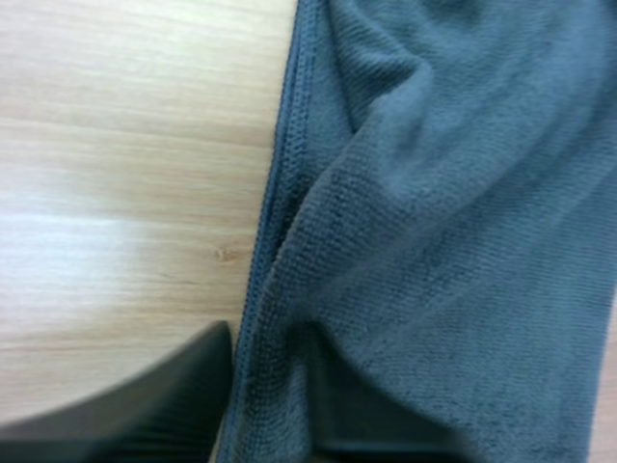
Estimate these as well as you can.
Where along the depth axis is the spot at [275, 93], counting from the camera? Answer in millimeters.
It's 144 mm away.
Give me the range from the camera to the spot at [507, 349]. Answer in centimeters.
Maybe 16 cm.
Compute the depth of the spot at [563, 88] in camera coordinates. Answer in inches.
It's 6 in away.
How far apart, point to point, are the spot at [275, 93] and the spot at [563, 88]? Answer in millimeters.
Straight line: 118 mm.
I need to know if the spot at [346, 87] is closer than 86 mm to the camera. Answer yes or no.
No.
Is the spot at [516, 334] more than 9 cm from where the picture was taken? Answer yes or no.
Yes.
